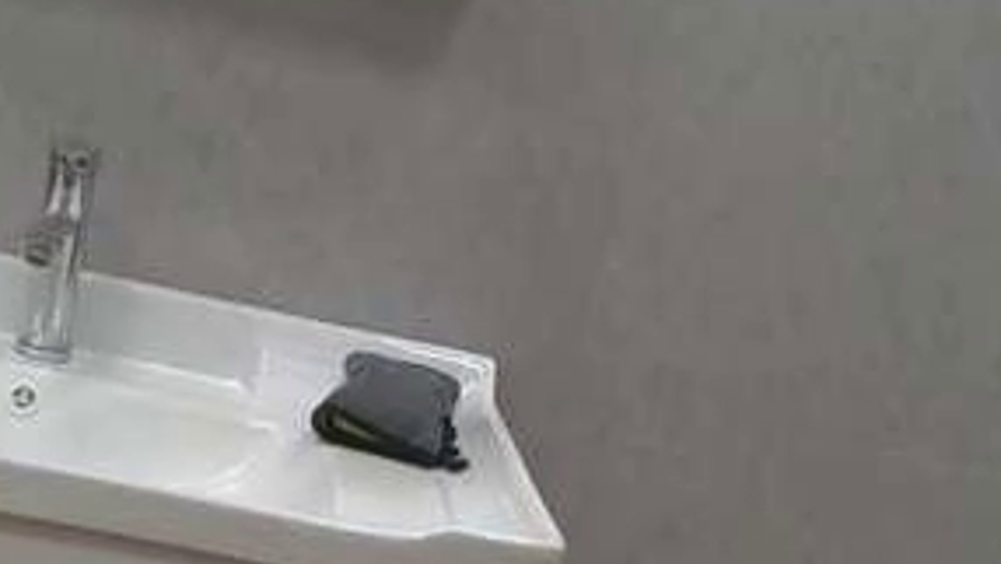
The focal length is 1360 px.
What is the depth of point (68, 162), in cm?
111.9
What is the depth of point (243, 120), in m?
1.207
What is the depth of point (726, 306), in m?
1.264
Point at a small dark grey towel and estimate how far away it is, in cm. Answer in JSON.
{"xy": [390, 408], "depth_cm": 110.7}
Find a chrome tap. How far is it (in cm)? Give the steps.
Location: (71, 169)
Opposite edges: (38, 357), (70, 142)
Apparent size = √((70 - 38)² + (357 - 142)²) = 217 px
True size ≈ 18.6 cm
Depth = focal length · true size / apparent size = 1360 · 18.6 / 217 = 116.6 cm
